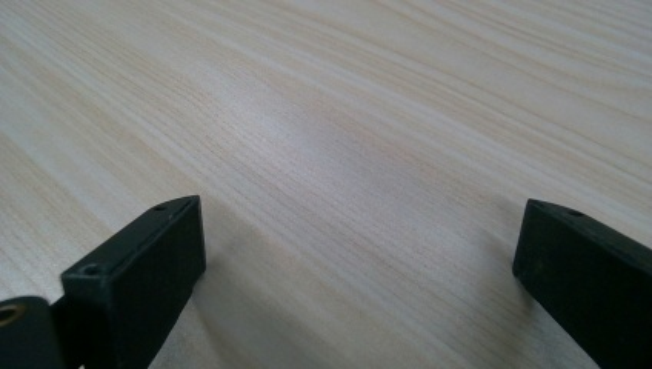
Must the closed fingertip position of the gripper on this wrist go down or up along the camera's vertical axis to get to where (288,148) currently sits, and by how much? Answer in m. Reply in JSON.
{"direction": "up", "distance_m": 0.019}

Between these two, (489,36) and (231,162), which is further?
(489,36)

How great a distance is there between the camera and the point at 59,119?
0.411 ft

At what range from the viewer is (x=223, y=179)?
0.115 metres

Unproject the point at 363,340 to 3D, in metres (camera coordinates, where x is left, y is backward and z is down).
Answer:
(-0.011, -0.093, 0.043)

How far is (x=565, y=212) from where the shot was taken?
0.074 meters

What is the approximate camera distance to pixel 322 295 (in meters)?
0.098

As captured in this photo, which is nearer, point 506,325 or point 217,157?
point 506,325

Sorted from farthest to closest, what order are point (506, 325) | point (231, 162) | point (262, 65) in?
point (262, 65), point (231, 162), point (506, 325)

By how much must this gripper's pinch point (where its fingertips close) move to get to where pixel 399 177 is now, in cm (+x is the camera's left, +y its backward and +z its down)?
(-1.6, -0.3, -0.9)

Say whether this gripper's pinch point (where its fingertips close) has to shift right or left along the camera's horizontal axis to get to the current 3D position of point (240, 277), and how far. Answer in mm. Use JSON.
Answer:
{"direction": "left", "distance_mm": 34}

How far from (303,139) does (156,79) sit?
0.220ft

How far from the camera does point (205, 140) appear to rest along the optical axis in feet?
0.398

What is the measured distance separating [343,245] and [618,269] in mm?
65

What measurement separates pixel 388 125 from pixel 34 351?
0.111 metres

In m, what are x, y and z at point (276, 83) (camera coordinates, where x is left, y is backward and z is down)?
(0.020, -0.133, -0.040)

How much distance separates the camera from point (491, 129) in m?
0.124

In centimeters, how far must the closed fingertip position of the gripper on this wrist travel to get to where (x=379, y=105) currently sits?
4.2

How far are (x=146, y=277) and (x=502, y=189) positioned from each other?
0.108 meters

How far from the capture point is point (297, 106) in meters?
0.129

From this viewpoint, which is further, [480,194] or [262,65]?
[262,65]

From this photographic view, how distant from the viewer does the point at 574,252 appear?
68 mm

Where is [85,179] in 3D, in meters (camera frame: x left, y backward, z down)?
(0.083, -0.114, -0.002)

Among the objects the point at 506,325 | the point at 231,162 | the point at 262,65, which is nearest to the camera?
the point at 506,325

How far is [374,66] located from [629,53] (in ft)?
0.357

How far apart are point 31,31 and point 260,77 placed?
0.348 ft

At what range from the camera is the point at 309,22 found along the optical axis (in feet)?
0.491
